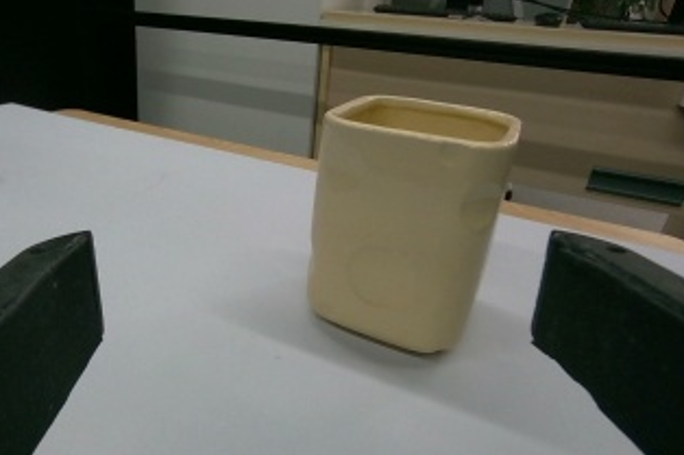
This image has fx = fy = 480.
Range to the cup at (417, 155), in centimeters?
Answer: 18.8 cm.
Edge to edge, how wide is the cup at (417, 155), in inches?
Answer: About 3.0 in, judging by the image.
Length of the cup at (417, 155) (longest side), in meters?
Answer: My estimate is 0.127 m.
